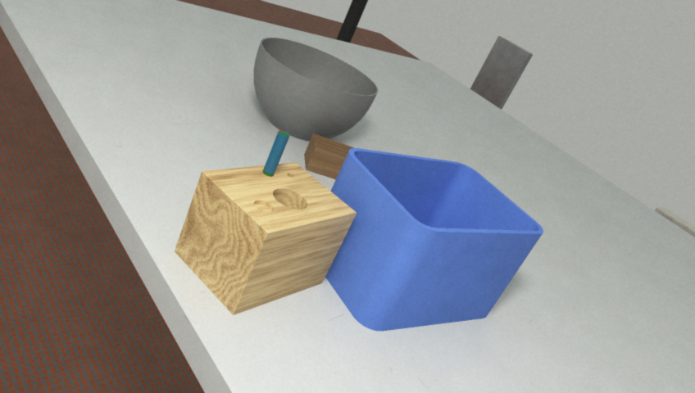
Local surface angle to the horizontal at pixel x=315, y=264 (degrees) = 90
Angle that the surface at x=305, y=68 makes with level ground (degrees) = 79
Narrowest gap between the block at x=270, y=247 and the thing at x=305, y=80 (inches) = 8.2
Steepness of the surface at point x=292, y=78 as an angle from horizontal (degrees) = 89
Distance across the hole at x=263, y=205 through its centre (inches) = 0.6
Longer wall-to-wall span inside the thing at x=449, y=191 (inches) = 6.4
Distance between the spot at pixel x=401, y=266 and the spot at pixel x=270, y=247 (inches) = 4.2
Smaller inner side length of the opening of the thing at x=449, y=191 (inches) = 4.5
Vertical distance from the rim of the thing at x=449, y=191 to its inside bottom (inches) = 3.9
